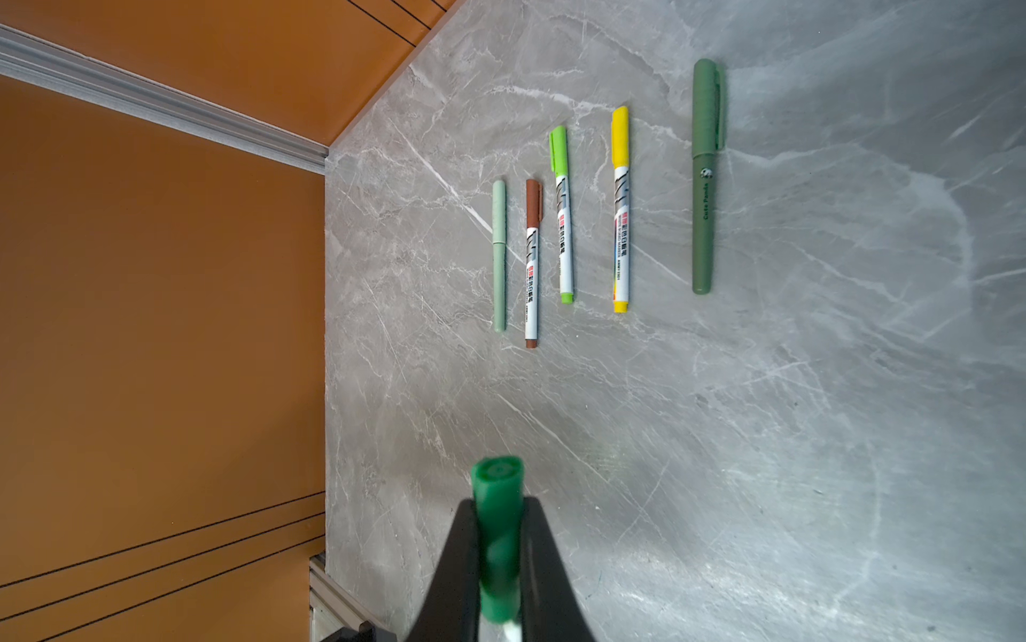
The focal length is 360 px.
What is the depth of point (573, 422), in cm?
29.2
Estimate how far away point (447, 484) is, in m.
0.40
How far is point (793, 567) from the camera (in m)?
0.19
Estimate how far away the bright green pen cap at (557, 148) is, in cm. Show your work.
True size ≈ 3.9 cm
Edges: (557, 127), (559, 175)
Size in the image = √((559 - 557)² + (175 - 127)²) = 48 px
Depth = focal length × true size / size in the image = 360 × 3.9 / 48 = 29.2 cm
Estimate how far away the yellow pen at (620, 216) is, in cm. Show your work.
True size ≈ 14.3 cm
Edges: (619, 107), (622, 312)
Size in the image = √((622 - 619)² + (312 - 107)²) = 205 px
Depth = focal length × true size / size in the image = 360 × 14.3 / 205 = 25.1 cm
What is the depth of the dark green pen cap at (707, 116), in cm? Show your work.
True size ≈ 5.6 cm
Edges: (707, 153), (709, 59)
Size in the image = √((709 - 707)² + (153 - 59)²) = 94 px
Depth = focal length × true size / size in the image = 360 × 5.6 / 94 = 21.4 cm
